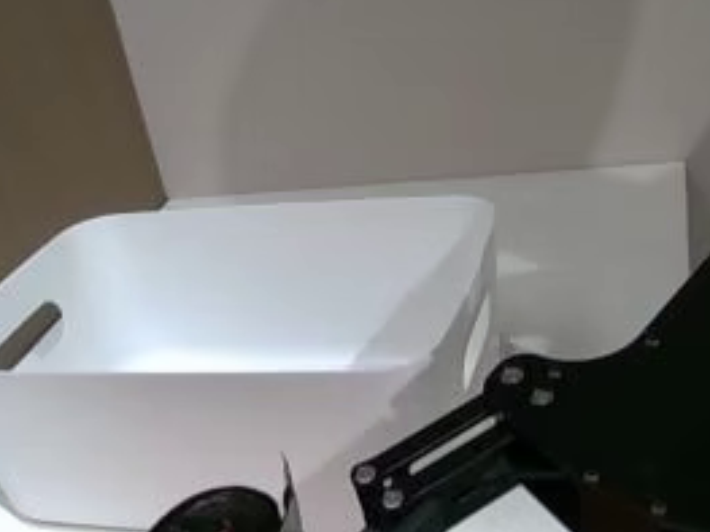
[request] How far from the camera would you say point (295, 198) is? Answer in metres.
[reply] The depth is 1.042 metres.
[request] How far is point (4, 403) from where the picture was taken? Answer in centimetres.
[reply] It's about 57.0 centimetres away.
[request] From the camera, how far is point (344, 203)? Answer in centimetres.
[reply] I'd estimate 69.4 centimetres.
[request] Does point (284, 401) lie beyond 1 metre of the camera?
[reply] Nope.
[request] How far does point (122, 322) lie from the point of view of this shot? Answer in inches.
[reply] It's 29.6 inches away.
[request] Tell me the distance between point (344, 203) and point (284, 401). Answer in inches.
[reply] I get 8.1 inches.
